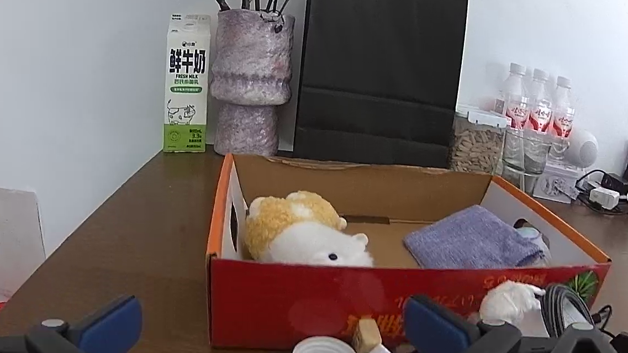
Which way the milk carton @ <189, 32> moves to reach the black paper bag @ <383, 47>, left or right in the image: right.
The vertical direction in the picture that takes the milk carton @ <189, 32> to the cardboard box @ <260, 304> is down.
Pushing the black paper bag @ <383, 47> to the cardboard box @ <260, 304> moves it, in depth from the camera, closer
the depth move for the yellow-and-white plush toy to reach the black paper bag @ <383, 47>, relative to the camera, is farther
Pushing the yellow-and-white plush toy to the milk carton @ <189, 32> moves it, in depth from the camera, farther
Measured against the yellow-and-white plush toy, the milk carton @ <189, 32> falls to the left in the image.
